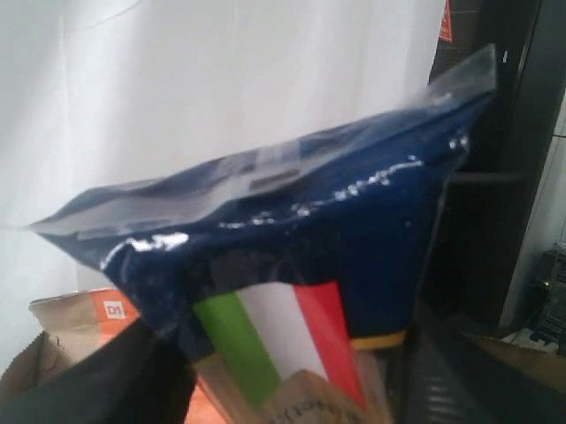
From where the picture was taken, the spot at (x=147, y=303) is about 0.3 ft away.
In this image, the depth of the spot at (x=562, y=301) is roughly 6.6 ft.
The z-distance from the camera to the spot at (x=518, y=239) is 6.7 ft.
The distance from the camera to the spot at (x=516, y=13) comes out to 6.8 ft.
Weighing the spot at (x=437, y=387) against the spot at (x=564, y=26) for camera distance, the nearer is the spot at (x=437, y=387).
